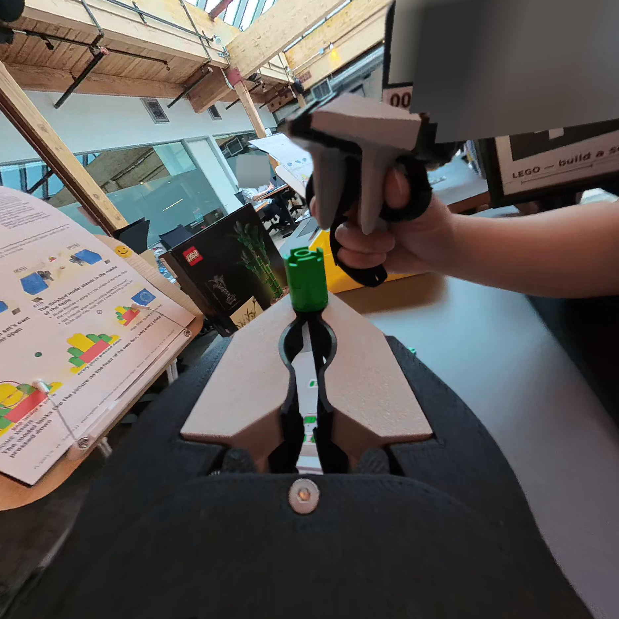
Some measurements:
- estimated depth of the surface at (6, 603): 122.3 centimeters
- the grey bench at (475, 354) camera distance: 33.7 centimeters
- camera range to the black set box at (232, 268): 48.8 centimeters
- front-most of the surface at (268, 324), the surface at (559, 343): the surface at (268, 324)
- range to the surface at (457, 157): 113.6 centimeters
